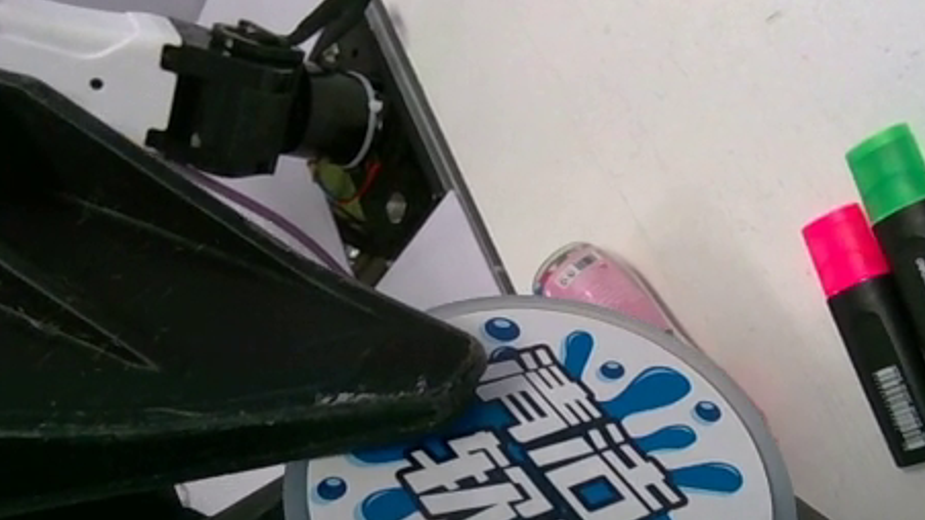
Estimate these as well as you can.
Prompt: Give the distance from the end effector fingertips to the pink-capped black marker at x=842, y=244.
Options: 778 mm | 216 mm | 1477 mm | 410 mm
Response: 216 mm

